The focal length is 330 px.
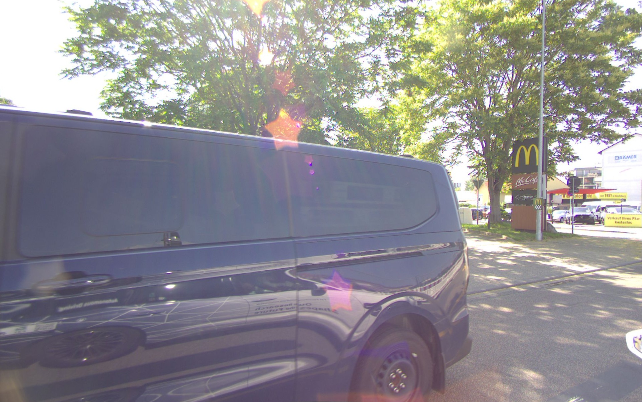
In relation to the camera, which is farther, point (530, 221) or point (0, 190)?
point (530, 221)

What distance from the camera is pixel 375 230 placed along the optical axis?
7.46 feet

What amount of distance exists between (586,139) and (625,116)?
5.79 feet

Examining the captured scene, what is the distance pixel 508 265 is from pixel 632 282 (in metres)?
2.32

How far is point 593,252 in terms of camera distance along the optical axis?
10.7 meters

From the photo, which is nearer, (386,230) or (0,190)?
(386,230)

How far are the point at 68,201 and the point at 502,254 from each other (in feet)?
34.9

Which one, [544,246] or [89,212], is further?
[544,246]

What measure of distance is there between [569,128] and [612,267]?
1265 centimetres

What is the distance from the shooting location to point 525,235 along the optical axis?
14.2 meters

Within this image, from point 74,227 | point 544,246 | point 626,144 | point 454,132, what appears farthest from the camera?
point 626,144

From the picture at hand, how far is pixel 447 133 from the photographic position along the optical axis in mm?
17705

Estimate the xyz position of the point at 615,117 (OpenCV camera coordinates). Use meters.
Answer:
(14.28, -4.02, 16.11)

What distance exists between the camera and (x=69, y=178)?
1765 mm

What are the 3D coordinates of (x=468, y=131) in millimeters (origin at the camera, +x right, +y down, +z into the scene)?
(7458, -3541, 16864)

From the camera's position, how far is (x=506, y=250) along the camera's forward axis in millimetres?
10545

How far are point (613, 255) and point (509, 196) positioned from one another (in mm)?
6156

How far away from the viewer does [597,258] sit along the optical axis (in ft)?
32.6

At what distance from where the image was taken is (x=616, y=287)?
21.8 ft

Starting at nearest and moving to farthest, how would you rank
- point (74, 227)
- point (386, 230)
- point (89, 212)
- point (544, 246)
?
point (74, 227) < point (89, 212) < point (386, 230) < point (544, 246)

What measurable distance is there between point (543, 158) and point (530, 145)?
151cm

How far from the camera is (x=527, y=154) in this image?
1557 cm

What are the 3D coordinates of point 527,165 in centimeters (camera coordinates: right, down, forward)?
(966, -173, 1558)
